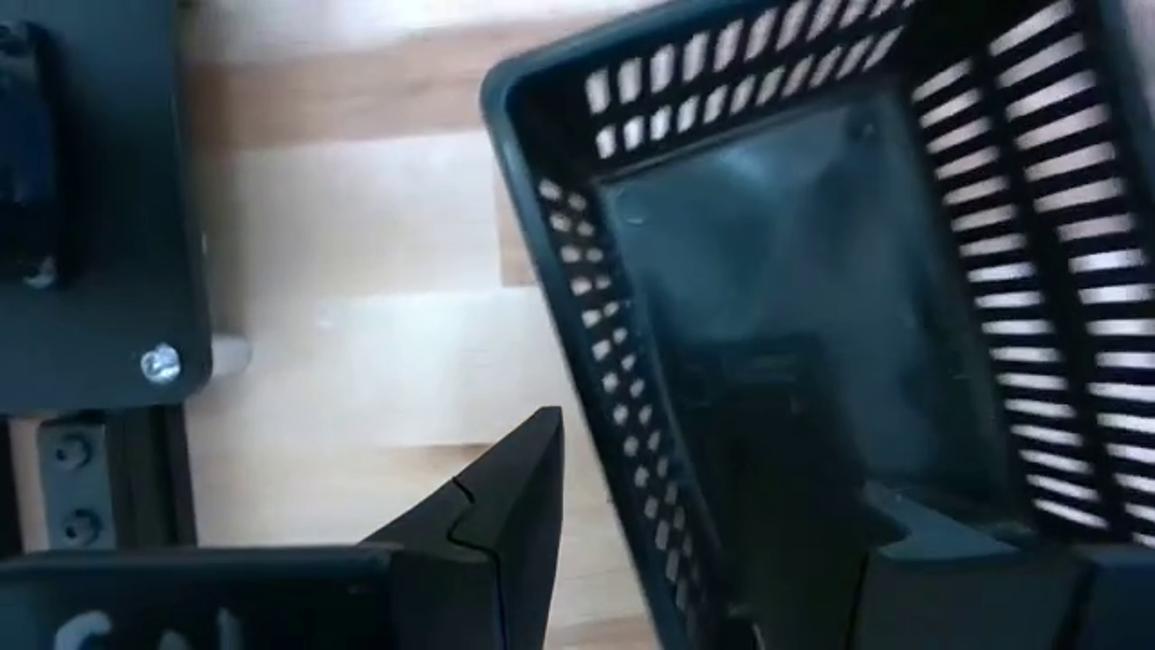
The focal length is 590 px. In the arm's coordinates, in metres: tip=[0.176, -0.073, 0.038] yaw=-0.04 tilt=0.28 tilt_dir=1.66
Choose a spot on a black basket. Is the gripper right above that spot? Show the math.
Black basket: at (827, 179)
Going straight down, the gripper lands at: (634, 417)
Gap right in the picture ≈ 0.054 m
Gap up in the picture ≈ 0.056 m
Picture right, in the arm's axes = (cos(yaw), sin(yaw)) = (cos(-0.04), sin(-0.04)) = (0.999, -0.040)
Picture up, in the arm's axes = (-sin(yaw), cos(yaw)) = (0.040, 0.999)
Move = gap right × picture right + gap up × picture up = 0.054 × (0.999, -0.040) + 0.056 × (0.040, 0.999) = (0.056, 0.054) m
Target = tip + move = (0.176, -0.073) + (0.056, 0.054) = (0.232, -0.019) m
Distance to move = √(0.056² + 0.054²) = 0.078 m
Lined up (within 0.02 m)? 0.078 ≥ 0.02, so no
